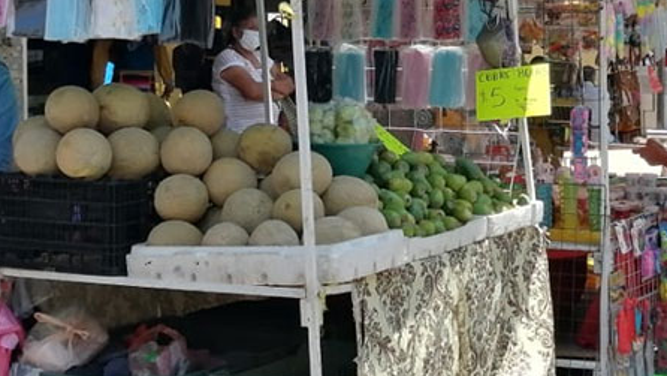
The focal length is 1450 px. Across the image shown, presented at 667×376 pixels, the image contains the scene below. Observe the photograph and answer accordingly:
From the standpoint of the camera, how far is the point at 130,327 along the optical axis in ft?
16.2

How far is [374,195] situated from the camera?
4.48 m

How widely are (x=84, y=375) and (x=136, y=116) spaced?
801 mm

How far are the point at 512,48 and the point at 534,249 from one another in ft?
2.46

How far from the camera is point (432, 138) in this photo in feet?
19.4

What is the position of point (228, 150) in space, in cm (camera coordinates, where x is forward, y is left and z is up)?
(461, 33, 12)

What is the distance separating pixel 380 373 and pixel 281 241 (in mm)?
491

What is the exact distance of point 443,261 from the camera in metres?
4.67

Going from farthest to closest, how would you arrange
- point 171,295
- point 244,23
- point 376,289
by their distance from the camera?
point 244,23 → point 171,295 → point 376,289

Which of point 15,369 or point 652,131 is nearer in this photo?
point 15,369

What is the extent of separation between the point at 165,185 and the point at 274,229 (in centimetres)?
38

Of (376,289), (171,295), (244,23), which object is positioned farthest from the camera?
(244,23)

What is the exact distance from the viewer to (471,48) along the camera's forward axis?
17.5 ft

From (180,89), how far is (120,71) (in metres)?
0.81

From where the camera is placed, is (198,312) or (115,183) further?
(198,312)

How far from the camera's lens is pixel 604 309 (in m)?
5.58

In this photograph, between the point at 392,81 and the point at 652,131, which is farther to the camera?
the point at 652,131

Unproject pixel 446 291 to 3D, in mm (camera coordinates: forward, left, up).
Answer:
(4674, -364, -333)

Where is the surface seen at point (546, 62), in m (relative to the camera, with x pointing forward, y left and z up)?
(5.67, -0.84, 0.50)

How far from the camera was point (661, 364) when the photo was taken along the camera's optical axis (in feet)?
20.0

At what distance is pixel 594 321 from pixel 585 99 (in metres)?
0.91

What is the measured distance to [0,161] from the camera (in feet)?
15.9

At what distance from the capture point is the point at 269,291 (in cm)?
411
